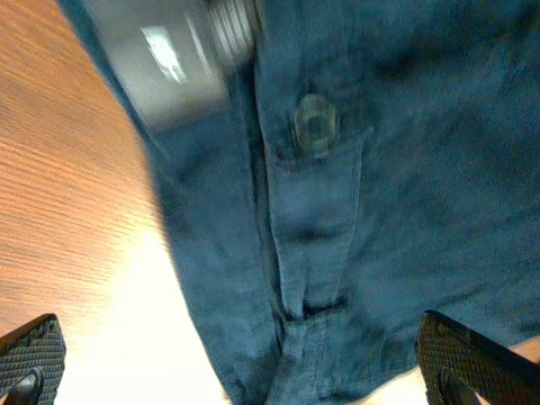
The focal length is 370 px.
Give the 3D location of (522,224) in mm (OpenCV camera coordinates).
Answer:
(169, 15, 256)

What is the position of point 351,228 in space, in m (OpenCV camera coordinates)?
(0.040, 0.013, 0.186)

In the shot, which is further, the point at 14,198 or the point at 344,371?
the point at 344,371

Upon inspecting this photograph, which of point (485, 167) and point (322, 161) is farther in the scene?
point (485, 167)

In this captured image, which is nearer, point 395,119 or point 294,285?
point 395,119

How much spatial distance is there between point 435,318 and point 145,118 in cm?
10.2

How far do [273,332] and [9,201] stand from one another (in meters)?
0.148

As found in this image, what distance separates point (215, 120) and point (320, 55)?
4.5cm

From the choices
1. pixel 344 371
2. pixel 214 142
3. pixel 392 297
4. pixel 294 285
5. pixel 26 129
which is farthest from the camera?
pixel 344 371

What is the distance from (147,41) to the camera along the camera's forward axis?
0.106 meters

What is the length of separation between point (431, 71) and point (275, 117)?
72 mm

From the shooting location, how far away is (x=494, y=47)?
16.7cm

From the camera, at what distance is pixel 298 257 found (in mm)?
181

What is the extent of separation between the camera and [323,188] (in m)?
0.164

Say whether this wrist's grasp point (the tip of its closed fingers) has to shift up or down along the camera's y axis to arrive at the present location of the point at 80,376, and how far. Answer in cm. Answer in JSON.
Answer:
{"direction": "down", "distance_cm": 4.9}

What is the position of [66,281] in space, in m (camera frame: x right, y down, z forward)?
(-0.080, 0.031, 0.137)

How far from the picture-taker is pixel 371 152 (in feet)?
0.547

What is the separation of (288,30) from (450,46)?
0.248 ft

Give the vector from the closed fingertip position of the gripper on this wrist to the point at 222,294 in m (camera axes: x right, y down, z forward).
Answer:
(-0.015, 0.010, 0.080)

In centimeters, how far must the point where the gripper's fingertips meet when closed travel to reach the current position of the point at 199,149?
6.8

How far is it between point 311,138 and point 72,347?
0.137m

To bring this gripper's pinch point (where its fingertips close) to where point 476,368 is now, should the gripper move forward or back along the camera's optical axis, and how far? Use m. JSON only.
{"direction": "back", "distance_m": 0.019}

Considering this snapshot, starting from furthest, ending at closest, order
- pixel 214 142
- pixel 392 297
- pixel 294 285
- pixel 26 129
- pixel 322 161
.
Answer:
pixel 392 297 → pixel 294 285 → pixel 322 161 → pixel 214 142 → pixel 26 129

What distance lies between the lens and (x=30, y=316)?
0.138 m

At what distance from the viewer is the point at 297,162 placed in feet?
0.498

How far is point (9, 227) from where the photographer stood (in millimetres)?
117

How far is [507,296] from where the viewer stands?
0.992 ft
